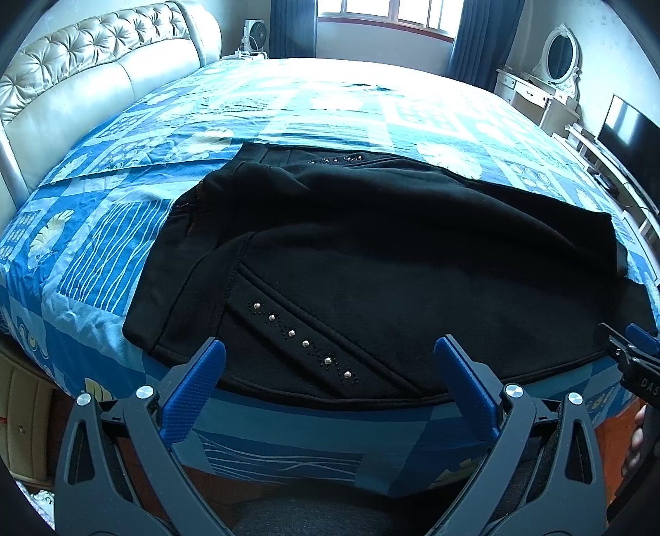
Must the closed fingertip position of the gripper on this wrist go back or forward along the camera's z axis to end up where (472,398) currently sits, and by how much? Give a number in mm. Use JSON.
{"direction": "back", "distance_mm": 58}

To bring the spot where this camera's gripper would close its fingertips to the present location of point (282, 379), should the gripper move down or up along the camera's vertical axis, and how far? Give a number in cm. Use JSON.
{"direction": "down", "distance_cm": 3.7}

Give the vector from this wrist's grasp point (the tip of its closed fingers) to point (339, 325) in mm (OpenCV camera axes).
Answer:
(7, 6, 41)

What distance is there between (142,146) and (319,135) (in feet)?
1.251

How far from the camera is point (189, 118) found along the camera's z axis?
0.462m

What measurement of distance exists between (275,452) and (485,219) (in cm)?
29.0

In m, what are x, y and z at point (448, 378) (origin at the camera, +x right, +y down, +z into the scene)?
(0.052, 0.049, 0.095)

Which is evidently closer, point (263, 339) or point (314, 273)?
point (263, 339)

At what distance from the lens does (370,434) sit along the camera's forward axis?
15.5 cm

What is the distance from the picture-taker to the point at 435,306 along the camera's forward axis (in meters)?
0.188

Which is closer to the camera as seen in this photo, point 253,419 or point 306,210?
point 253,419

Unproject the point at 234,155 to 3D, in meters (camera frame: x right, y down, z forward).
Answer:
(-0.144, -0.167, 0.337)

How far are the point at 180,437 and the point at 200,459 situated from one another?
0.187 meters

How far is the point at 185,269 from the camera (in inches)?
7.54

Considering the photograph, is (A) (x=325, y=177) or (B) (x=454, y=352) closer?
(B) (x=454, y=352)

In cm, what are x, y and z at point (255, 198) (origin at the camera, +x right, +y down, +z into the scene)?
(-7.0, -6.5, 22.8)

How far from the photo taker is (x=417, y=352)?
163 millimetres

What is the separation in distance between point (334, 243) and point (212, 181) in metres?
0.144

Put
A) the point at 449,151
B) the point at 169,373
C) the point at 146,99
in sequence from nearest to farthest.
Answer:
the point at 169,373 → the point at 449,151 → the point at 146,99

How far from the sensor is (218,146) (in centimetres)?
35.9

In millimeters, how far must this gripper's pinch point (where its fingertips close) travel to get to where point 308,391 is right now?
47

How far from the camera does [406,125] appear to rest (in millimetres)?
450

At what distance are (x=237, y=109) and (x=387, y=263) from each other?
0.526m

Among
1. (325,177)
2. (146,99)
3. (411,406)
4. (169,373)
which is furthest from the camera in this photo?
(146,99)

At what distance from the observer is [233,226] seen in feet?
0.741

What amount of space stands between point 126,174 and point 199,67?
1.242 metres

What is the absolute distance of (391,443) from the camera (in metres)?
0.156
